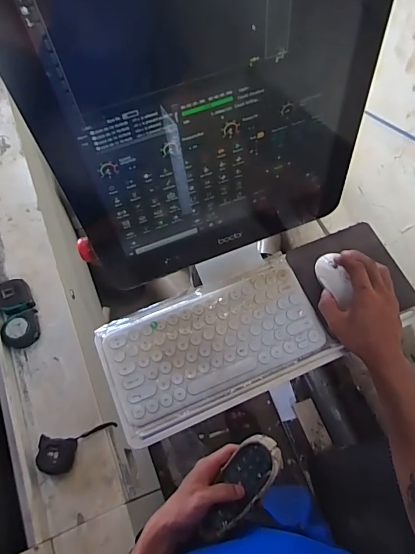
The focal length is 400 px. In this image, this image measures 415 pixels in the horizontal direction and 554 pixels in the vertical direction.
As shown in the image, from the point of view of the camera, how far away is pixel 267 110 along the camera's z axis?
1.279 ft

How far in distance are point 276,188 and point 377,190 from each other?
59.7 centimetres

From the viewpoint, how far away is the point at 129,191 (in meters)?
0.406

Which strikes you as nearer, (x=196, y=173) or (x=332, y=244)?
(x=196, y=173)

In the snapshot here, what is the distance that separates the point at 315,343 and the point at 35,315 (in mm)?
659

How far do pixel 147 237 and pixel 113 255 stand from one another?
4.7 centimetres

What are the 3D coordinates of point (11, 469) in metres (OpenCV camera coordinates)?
(-0.399, 0.393, 0.814)

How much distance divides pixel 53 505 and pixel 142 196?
0.669m

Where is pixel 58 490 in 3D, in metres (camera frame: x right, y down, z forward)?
(-0.290, 0.416, 0.779)

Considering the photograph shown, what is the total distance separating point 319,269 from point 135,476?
2.376ft

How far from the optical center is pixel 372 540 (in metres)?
1.158

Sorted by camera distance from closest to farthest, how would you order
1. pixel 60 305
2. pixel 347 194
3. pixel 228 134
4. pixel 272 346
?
pixel 228 134 → pixel 272 346 → pixel 60 305 → pixel 347 194

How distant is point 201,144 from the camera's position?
393mm

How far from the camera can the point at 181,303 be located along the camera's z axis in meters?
0.569

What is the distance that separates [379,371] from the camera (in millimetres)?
500

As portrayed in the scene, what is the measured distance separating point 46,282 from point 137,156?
689 mm

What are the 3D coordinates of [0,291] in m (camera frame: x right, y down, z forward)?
(-0.476, 0.034, 0.916)

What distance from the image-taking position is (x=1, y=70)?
278 millimetres

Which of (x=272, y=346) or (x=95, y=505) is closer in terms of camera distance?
(x=272, y=346)

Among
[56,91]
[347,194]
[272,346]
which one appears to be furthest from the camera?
[347,194]

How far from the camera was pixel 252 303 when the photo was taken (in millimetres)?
561

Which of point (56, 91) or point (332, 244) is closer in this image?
point (56, 91)

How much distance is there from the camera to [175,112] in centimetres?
35.3
